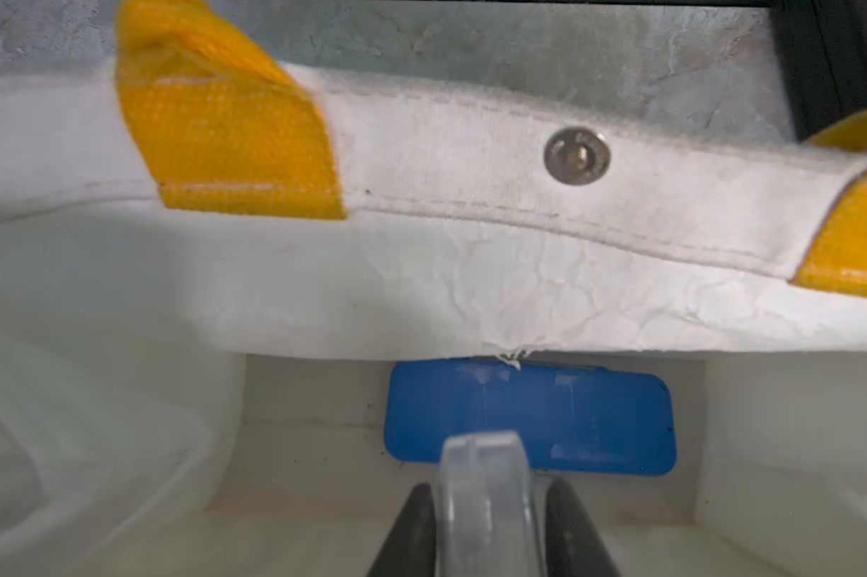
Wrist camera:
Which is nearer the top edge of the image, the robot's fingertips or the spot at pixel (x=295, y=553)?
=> the robot's fingertips
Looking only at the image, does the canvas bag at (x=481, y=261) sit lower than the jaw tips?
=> nope
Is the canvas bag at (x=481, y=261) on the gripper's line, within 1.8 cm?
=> nope
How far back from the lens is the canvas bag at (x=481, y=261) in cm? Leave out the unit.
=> 11.3
